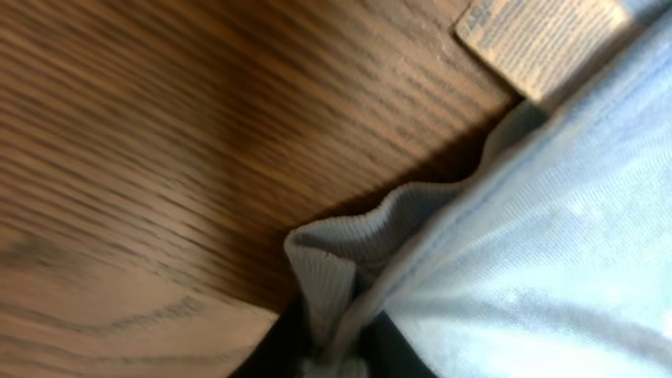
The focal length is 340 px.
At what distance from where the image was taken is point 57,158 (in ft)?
0.243

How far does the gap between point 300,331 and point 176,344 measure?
4.7cm

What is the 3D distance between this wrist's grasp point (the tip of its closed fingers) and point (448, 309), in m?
0.033

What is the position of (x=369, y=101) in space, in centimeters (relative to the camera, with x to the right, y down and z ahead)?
(0.7, -2.0, 7.7)

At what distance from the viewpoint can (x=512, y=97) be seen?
0.264 feet

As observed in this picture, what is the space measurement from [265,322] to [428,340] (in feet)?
0.160

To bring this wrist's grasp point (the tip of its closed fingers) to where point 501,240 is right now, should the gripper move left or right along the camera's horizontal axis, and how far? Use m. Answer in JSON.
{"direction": "right", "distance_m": 0.045}

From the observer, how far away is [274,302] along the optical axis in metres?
0.094

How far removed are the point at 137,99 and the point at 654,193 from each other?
0.130m

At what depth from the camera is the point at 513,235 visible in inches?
3.57

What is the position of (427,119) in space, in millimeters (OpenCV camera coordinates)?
(21, -17, 80)

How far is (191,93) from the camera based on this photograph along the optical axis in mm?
72

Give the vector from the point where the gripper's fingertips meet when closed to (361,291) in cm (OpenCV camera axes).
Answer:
(0.7, -0.7, -0.5)

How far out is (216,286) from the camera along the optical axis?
3.55 inches

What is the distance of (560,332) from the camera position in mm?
107

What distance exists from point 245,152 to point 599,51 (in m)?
0.085

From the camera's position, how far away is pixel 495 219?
8.8 cm

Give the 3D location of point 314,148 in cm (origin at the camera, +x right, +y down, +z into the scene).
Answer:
(-0.5, -1.0, 8.0)

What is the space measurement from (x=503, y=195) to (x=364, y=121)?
40mm

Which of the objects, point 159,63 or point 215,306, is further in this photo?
point 215,306

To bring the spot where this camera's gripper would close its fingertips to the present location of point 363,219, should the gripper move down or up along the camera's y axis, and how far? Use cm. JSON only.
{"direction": "up", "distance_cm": 2.6}

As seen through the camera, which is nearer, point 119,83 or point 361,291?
point 119,83

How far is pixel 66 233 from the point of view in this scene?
3.17 inches
